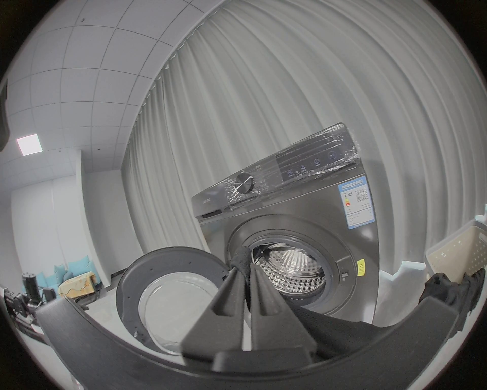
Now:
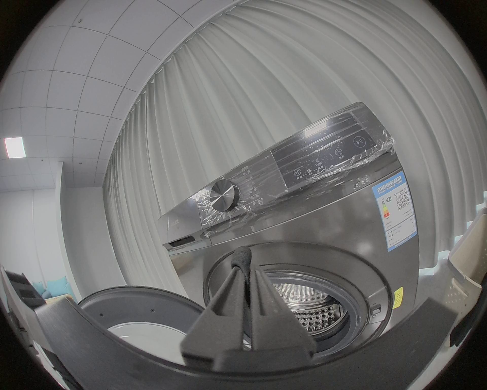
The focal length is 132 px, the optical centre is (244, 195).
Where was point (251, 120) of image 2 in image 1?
[266, 111]
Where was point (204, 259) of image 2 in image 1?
[225, 228]
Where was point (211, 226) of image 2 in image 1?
[234, 203]
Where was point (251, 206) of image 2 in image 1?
[261, 191]
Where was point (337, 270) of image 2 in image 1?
[314, 237]
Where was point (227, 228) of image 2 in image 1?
[244, 204]
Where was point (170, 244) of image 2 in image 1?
[202, 216]
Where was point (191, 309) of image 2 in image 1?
[216, 262]
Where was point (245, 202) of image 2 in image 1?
[257, 188]
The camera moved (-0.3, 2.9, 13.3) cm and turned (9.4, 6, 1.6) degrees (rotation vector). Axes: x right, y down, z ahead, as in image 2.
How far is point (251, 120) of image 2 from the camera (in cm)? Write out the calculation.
In image 1: (266, 111)
Lens distortion: too large to triangulate
Depth by eye ≈ 75.1 cm
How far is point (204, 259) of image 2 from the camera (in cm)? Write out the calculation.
In image 1: (225, 228)
Lens distortion: too large to triangulate
Depth by eye ≈ 29.6 cm
